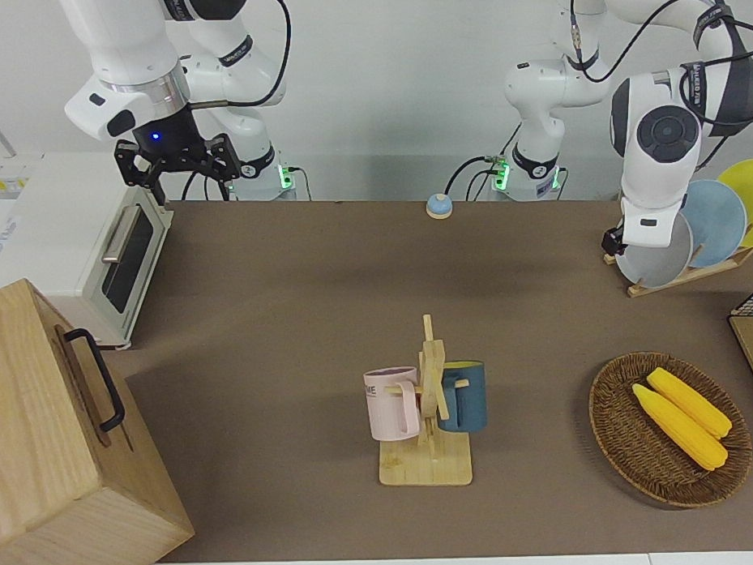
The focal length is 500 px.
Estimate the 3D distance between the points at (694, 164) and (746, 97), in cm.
10.3
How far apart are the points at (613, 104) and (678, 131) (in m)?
0.121
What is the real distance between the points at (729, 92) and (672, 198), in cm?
14.4
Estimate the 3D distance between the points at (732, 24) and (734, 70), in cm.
8.9
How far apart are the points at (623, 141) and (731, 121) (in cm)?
13.1
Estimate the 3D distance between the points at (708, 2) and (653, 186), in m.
0.277
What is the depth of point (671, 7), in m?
0.726
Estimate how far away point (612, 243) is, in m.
0.853
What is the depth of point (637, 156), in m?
0.634
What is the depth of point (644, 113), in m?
0.630
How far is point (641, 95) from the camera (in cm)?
66.2
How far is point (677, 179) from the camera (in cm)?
64.3
